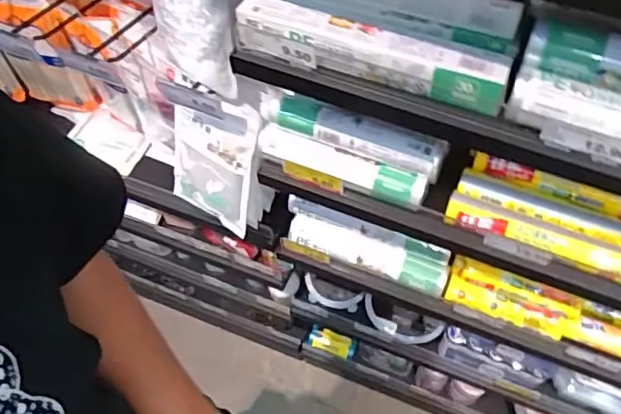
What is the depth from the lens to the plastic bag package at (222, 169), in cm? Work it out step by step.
Edge pixels: (242, 105), (241, 238)
Real size across the line of sight ≈ 21.8 cm
Size in the image = √((242 − 241)² + (238 − 105)²) = 133 px
Focal length ≈ 530 px
Distance from the camera = focal length × real size / size in the image = 530 × 21.8 / 133 = 86.9 cm
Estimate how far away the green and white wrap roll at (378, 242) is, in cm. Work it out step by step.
Edge pixels: (290, 221), (447, 276)
Real size across the line of sight ≈ 29.9 cm
Size in the image = √((447 − 290)² + (276 − 221)²) = 166 px
Distance from the camera = focal length × real size / size in the image = 530 × 29.9 / 166 = 95.5 cm
